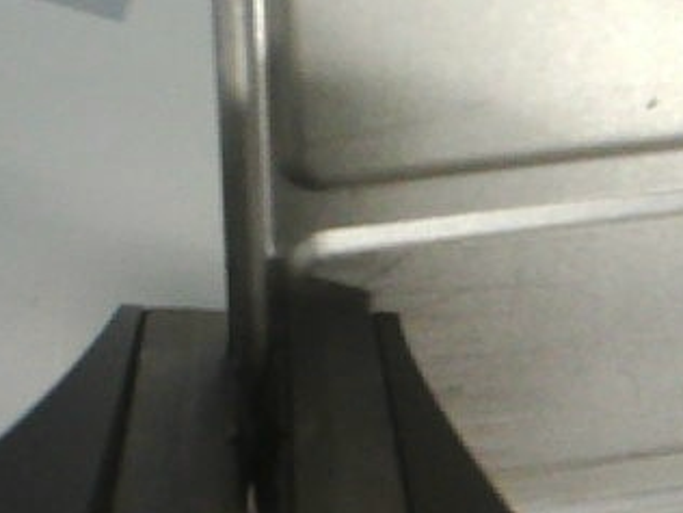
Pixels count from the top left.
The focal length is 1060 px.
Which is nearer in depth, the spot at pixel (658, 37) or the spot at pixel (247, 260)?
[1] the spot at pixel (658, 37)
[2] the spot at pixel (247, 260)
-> 2
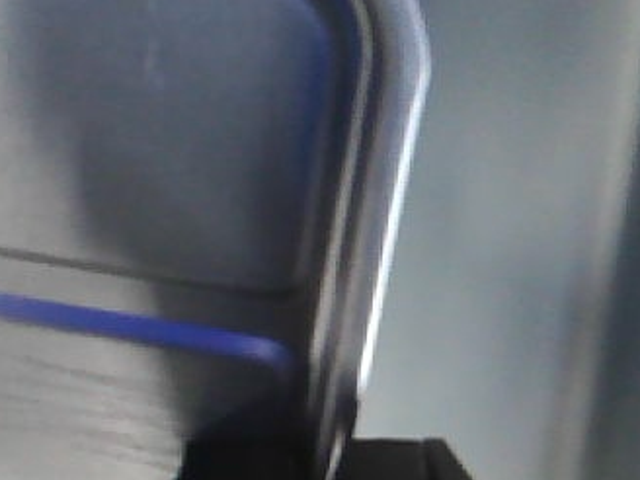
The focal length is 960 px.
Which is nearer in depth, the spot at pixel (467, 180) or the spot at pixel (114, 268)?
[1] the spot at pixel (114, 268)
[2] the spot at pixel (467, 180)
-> 1
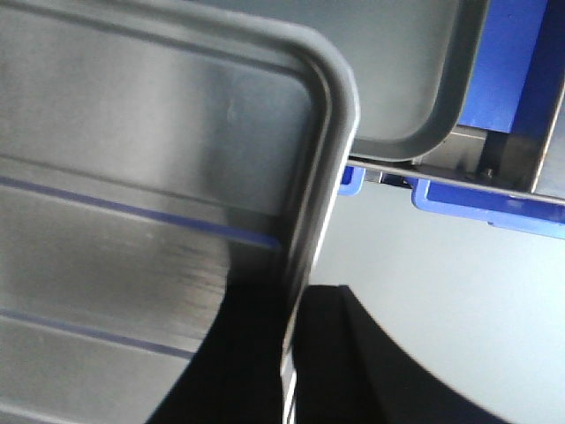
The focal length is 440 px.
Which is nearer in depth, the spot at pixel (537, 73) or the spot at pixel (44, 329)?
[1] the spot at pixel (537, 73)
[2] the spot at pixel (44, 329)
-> 2
